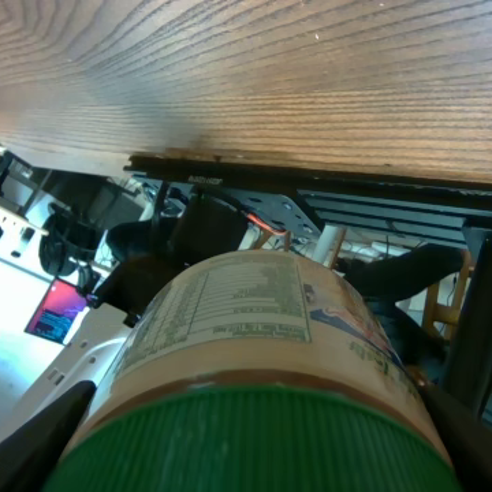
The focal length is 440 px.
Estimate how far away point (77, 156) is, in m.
0.621
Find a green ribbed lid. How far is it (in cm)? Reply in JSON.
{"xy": [239, 438], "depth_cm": 6.0}
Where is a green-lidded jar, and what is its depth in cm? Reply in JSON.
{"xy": [257, 398], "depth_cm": 6.4}
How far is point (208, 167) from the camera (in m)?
0.415
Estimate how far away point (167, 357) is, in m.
0.076
